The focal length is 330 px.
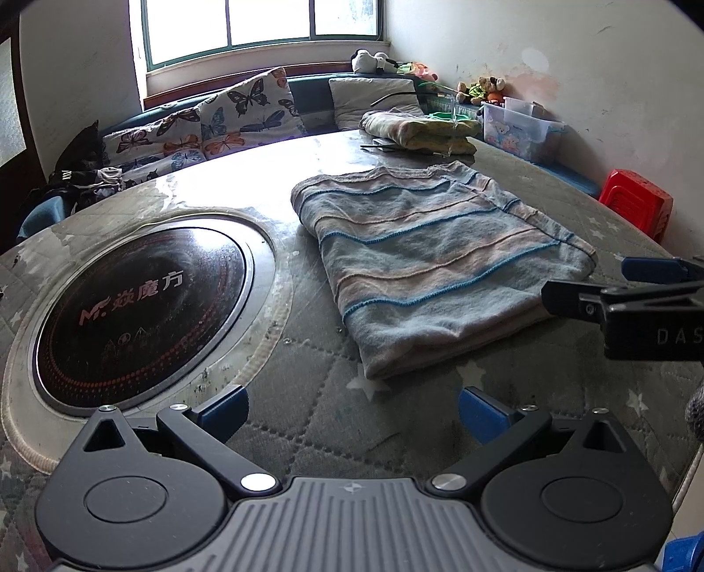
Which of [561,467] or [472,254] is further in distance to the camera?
[472,254]

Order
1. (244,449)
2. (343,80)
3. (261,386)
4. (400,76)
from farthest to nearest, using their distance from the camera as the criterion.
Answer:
(400,76) > (343,80) > (261,386) > (244,449)

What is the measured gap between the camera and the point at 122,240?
0.317m

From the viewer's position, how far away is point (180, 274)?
0.261m

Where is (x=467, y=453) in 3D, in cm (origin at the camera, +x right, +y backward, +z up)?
(5.6, -14.4, -7.2)

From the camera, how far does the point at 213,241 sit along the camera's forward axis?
11.72 inches

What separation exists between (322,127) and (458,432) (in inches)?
80.97

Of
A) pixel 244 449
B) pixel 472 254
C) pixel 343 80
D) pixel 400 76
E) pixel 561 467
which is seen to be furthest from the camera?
pixel 400 76

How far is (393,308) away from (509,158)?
0.474 meters

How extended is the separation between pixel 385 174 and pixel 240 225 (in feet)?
0.513

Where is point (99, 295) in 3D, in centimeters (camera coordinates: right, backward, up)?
(-24.7, -24.5, 1.3)

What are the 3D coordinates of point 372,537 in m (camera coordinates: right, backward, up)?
(0.003, -0.045, -0.039)

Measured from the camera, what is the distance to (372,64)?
1.792m

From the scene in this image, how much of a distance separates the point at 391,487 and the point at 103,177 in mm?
1722

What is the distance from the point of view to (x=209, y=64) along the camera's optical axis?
1.799m

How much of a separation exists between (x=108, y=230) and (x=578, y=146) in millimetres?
1996

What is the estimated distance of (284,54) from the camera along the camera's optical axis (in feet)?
6.591

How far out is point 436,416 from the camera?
161 mm

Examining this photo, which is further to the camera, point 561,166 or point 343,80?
point 343,80

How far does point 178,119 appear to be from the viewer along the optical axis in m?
1.373

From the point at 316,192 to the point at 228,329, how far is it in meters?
0.134

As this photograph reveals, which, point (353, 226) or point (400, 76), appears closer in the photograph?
point (353, 226)

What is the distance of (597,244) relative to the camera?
28.8 cm
